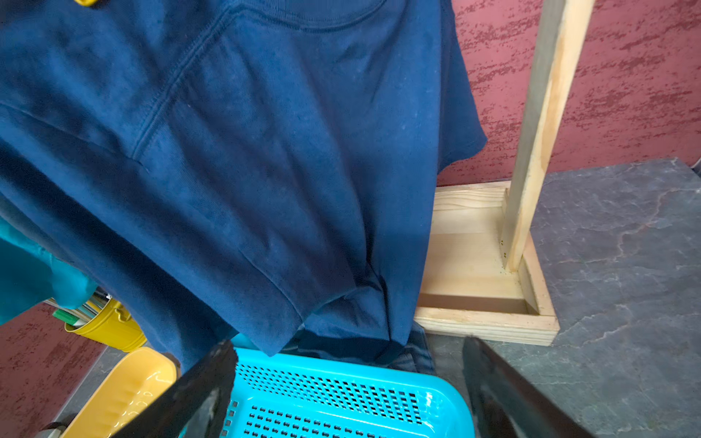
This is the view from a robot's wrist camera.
Input: distance from camera to the spot at (292, 59), in metres? No need to be exact.
Output: approximately 0.18 m
Input: The spot at (395, 43) farther than the spot at (87, 172) by, in metres? No need to be exact.
Output: approximately 0.13 m
Input: Assess if the spot at (428, 133) is at a larger distance from the camera than the spot at (569, 318).
Output: no
Input: Which one is deeper in the image, the spot at (200, 111) or the spot at (418, 273)?
Output: the spot at (418, 273)
